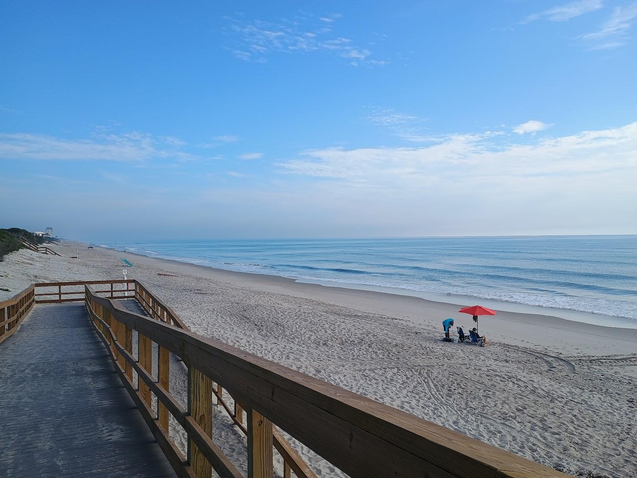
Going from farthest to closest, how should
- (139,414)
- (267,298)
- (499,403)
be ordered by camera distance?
1. (267,298)
2. (499,403)
3. (139,414)

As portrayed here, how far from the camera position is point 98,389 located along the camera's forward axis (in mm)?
5145

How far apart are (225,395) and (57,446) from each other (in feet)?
13.5

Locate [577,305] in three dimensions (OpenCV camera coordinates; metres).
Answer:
(15.19, 3.88, 25.30)

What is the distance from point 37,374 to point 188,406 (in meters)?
4.60

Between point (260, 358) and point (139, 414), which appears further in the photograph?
point (139, 414)

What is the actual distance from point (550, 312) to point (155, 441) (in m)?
23.8

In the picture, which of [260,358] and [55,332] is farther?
[55,332]

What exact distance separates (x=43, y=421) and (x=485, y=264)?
58.4 meters

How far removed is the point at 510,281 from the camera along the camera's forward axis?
37812mm

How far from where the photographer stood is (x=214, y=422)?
19.7 ft

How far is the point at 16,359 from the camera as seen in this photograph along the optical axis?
688 cm

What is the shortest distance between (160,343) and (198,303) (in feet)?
59.4

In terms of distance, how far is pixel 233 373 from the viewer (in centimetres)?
198

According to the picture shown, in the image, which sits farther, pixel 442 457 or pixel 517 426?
pixel 517 426

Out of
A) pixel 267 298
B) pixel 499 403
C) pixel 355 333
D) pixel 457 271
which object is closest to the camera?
pixel 499 403

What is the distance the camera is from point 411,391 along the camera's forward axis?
9.53 m

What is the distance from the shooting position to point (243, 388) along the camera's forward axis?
188 cm

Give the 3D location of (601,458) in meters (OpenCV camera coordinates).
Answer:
(4.55, 3.53, 6.94)

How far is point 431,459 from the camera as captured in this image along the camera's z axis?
1.02m

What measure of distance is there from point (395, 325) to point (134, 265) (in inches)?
1560

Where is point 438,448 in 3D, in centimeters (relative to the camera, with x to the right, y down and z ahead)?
(28, 49, 100)

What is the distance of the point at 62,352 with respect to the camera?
7.30 m
